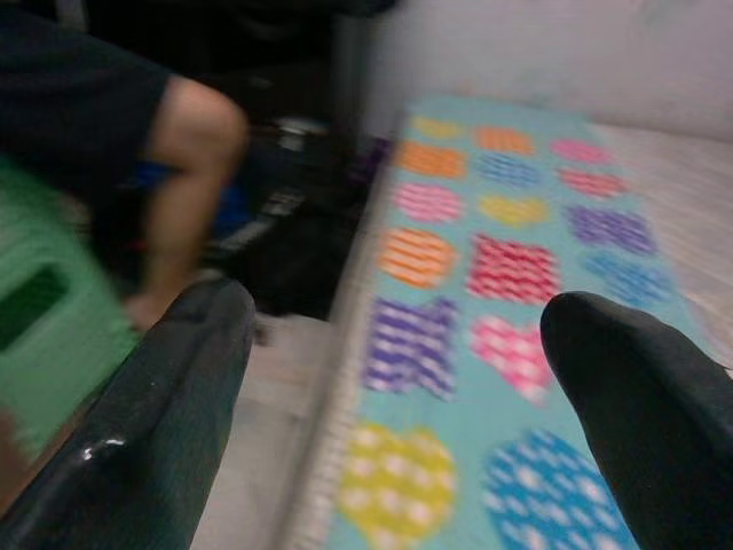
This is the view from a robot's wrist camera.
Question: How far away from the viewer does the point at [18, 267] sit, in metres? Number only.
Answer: 0.709

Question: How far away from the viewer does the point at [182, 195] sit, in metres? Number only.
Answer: 0.844

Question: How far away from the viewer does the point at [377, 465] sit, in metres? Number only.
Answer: 0.417

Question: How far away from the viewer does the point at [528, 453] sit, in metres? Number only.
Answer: 0.445

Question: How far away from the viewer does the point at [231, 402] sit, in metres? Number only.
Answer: 0.087

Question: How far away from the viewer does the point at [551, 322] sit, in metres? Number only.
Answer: 0.101

